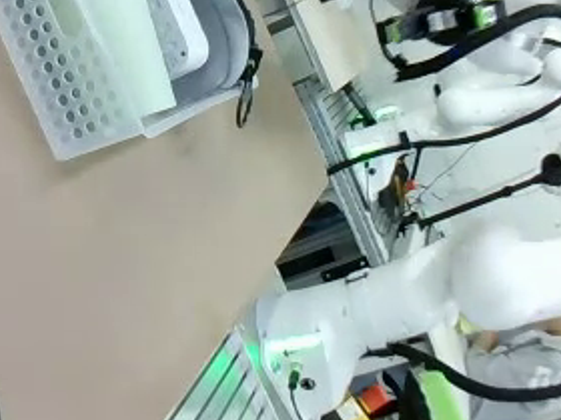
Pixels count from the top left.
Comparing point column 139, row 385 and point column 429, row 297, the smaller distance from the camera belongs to point column 139, row 385.
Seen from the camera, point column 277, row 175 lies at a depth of 909 mm.
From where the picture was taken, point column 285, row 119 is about 1031 mm away.
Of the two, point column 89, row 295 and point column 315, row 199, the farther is point column 315, row 199.
